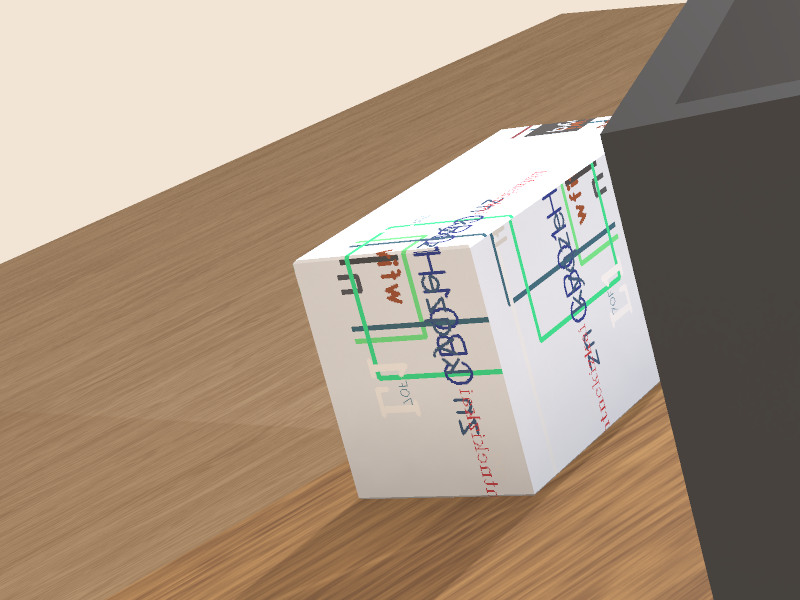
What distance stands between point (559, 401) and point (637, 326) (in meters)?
0.054

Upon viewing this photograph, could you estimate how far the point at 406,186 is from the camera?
17.726 feet

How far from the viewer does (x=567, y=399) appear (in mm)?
711

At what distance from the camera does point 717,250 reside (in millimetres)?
338

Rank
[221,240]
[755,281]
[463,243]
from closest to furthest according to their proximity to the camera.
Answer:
[755,281] → [463,243] → [221,240]

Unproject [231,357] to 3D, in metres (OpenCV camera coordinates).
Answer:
(-0.309, 0.106, 4.438)

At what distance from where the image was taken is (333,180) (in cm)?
566.1

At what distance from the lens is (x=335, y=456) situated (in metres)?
3.748

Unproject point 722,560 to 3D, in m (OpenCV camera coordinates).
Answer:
(0.047, 0.038, 0.353)

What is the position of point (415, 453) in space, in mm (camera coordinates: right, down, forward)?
(5, 45, 710)

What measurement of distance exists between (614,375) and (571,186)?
0.060m

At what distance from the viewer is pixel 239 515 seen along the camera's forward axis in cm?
360.3

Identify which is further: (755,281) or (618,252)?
(618,252)

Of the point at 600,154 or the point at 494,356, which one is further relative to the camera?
the point at 600,154

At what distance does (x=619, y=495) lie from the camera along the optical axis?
677 mm

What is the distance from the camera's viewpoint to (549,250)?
0.708m

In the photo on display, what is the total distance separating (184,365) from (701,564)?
3.882 meters

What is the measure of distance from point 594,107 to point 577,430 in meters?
5.007

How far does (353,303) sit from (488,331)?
45 mm

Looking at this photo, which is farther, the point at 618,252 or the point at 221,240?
the point at 221,240

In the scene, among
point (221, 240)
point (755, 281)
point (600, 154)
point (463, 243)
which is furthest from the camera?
point (221, 240)

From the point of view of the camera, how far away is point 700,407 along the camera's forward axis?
1.137ft

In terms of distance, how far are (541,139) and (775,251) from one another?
443 mm
